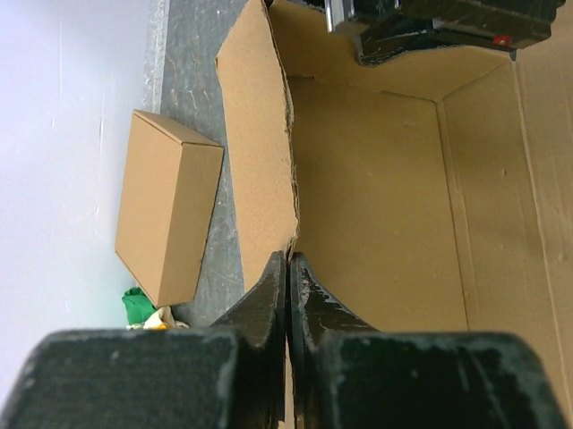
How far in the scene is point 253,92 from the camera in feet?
0.512

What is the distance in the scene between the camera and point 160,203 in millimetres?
498

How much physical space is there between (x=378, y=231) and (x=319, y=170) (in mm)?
61

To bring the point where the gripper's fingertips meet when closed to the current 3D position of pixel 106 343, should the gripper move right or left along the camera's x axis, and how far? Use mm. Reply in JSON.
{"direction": "left", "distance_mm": 16}

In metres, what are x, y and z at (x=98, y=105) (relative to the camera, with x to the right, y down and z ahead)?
(-0.318, -0.179, 0.566)

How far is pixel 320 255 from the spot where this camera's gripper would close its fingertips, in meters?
0.074

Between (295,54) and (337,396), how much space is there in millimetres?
191

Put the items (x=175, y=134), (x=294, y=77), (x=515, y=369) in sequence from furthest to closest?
(x=175, y=134)
(x=294, y=77)
(x=515, y=369)

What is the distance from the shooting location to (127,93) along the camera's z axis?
59.0 cm

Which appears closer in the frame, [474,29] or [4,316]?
[474,29]

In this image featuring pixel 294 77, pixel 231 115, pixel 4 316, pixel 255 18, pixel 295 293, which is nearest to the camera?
pixel 295 293

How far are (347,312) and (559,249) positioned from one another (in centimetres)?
20.9

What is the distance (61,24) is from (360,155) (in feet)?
1.744

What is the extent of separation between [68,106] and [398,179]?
535mm

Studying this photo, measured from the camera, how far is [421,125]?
264 millimetres

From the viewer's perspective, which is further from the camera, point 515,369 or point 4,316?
point 4,316

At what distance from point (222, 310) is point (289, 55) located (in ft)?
1.334

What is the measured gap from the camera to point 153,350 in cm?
3.3

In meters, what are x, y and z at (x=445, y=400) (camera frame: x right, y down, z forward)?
(0.013, 0.016, 0.030)

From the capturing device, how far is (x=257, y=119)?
0.155 meters

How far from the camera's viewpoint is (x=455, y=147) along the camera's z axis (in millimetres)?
265

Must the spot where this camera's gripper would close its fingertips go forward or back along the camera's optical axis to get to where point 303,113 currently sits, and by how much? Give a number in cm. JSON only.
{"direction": "forward", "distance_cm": 6.9}

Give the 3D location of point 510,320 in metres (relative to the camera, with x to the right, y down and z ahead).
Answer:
(0.154, 0.075, 0.243)

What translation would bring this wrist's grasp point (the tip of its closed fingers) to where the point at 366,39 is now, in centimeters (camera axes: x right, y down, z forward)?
(3.8, -10.4, 1.9)

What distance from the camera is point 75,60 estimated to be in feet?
1.746

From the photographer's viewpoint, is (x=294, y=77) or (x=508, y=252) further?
(x=508, y=252)

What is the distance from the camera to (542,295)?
0.752ft
